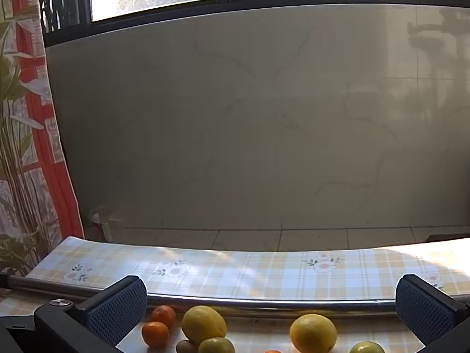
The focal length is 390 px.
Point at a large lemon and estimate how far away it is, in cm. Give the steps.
Pixel: (313, 334)
Edges: (295, 348), (331, 321)
Apparent size = sqrt((331 - 295)^2 + (348 - 321)^2) = 45 px
True size ≈ 5.6 cm
Depth = focal length * true size / apparent size = 390 * 5.6 / 45 = 48.5 cm
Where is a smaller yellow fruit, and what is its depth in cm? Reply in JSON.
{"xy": [215, 352], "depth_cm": 44.3}
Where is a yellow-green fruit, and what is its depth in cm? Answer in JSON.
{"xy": [201, 322], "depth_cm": 48.4}
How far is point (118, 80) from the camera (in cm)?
163.1
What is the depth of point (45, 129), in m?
1.06
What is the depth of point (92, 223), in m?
1.81
